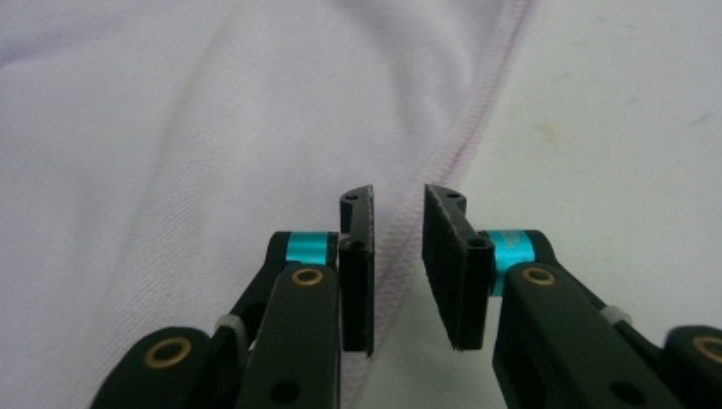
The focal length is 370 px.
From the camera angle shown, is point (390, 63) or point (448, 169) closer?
point (448, 169)

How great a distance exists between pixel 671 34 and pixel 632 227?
0.102 meters

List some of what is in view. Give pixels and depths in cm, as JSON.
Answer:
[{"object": "towel", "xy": [171, 128], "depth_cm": 16.9}]

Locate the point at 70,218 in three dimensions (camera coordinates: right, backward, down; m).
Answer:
(-0.118, -0.149, 0.006)

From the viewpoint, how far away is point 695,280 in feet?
0.349

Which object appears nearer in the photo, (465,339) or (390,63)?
(465,339)

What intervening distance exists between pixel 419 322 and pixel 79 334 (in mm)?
113

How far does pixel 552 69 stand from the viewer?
156mm

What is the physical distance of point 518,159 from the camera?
0.444ft

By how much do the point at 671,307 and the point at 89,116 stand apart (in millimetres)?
245

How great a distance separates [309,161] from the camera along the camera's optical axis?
148 mm

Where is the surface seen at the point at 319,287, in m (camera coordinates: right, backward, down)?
(-0.007, -0.065, 0.015)

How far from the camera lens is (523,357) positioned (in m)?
0.063

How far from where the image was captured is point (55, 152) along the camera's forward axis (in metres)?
0.171

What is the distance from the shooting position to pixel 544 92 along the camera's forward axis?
0.493 feet

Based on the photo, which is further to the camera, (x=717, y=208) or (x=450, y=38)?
(x=450, y=38)

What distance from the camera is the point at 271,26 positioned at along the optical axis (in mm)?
200

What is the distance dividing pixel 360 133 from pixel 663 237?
109 millimetres
